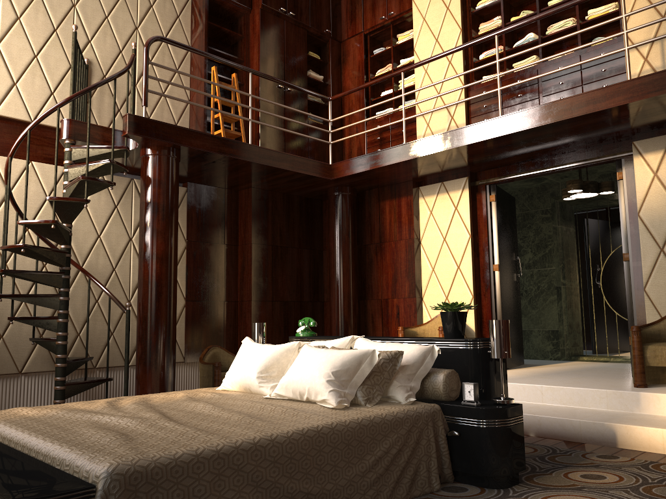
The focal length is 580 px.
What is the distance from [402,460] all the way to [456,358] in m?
0.74

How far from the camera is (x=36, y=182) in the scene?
192 inches

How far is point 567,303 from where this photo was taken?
6.63 meters

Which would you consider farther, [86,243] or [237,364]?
[86,243]

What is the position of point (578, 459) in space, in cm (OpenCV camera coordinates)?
(132, 113, 309)

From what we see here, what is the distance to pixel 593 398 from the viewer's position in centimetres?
394

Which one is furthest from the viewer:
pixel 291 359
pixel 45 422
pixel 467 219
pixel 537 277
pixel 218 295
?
pixel 537 277

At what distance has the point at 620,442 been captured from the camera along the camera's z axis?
11.1 ft

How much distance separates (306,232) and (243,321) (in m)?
1.29

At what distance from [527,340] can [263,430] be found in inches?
210

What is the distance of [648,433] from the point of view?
3.27 m

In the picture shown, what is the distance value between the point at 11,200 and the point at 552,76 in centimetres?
466

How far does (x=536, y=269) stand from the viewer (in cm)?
674

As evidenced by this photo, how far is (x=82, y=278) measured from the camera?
5.08 metres

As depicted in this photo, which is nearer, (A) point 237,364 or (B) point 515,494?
(B) point 515,494

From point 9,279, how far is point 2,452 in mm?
3064

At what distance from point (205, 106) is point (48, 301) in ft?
6.64

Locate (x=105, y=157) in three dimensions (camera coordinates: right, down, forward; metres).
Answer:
(-1.85, -0.75, 4.68)

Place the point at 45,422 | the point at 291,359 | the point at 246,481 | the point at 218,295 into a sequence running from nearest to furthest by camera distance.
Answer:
the point at 246,481 → the point at 45,422 → the point at 291,359 → the point at 218,295

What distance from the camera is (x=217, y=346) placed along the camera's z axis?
5495mm

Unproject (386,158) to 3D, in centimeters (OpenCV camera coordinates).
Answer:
(50, -86, 543)

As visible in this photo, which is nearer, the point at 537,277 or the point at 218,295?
the point at 218,295

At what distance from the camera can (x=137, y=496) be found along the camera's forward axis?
164cm
